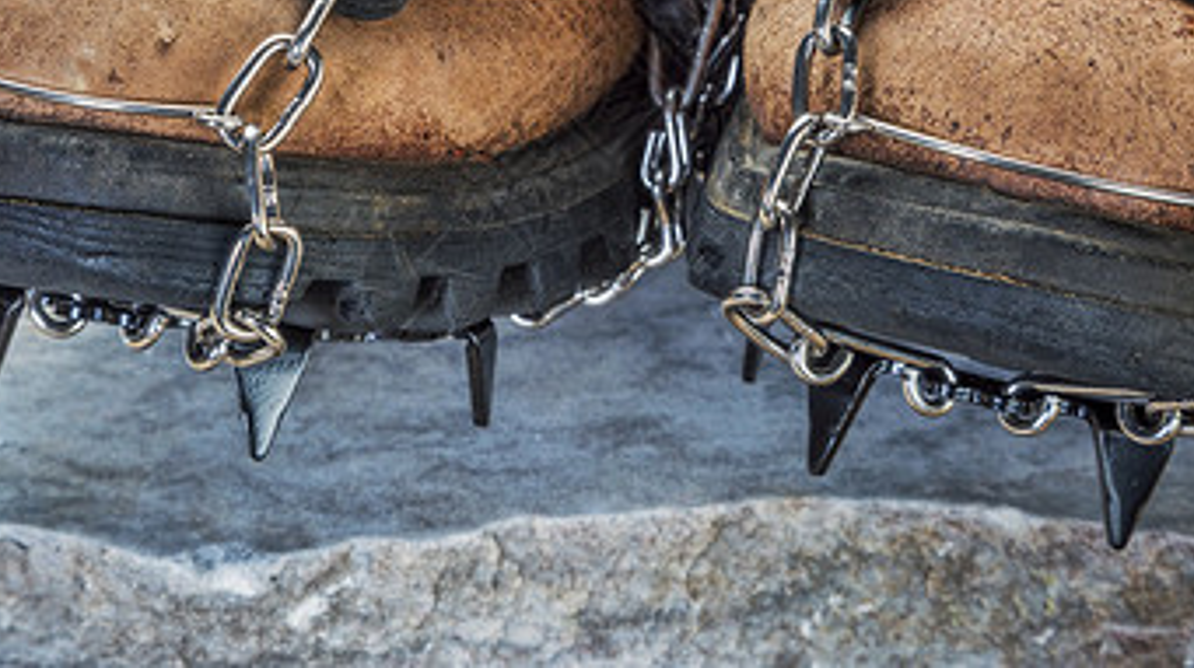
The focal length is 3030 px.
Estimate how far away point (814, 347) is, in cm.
44.6
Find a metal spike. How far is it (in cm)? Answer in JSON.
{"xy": [1125, 477], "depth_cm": 45.0}
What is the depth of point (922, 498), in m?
0.506
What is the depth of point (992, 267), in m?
0.428
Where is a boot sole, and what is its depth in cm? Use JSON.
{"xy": [201, 208], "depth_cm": 44.5}
